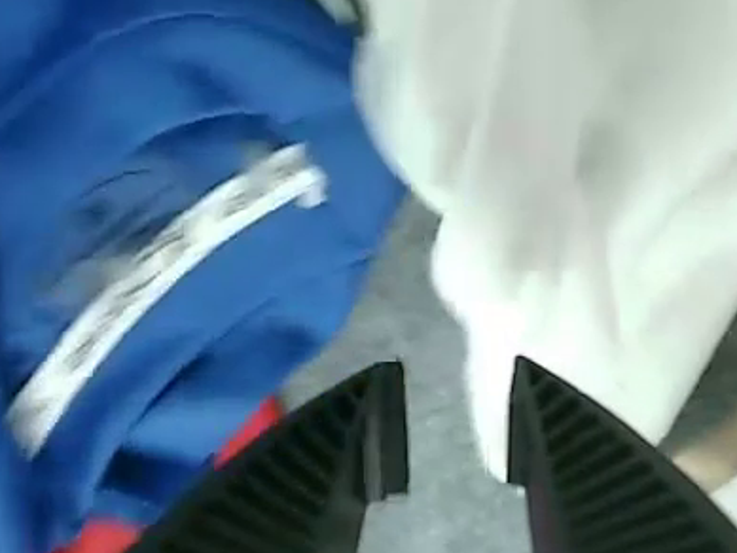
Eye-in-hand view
Which one is closer up, pixel (446, 411) or pixel (626, 186)? Format: JSON

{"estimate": "pixel (626, 186)"}

For my depth test, please say which of pixel (669, 139) and pixel (717, 527) is the farther object. Format: JSON

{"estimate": "pixel (669, 139)"}

how far away is pixel (726, 434) from the camera in this shot
Give it in inches. Format: JSON

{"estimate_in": 8.2}

nearer the camera? pixel (133, 120) or pixel (628, 538)
Format: JSON

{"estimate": "pixel (628, 538)"}

what's the real distance pixel (133, 120) to pixel (726, 434)
Give it in inches. Format: JSON

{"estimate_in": 6.2}

How far off is pixel (626, 186) from pixel (628, 538), in inches? Format: JSON

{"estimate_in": 3.8}

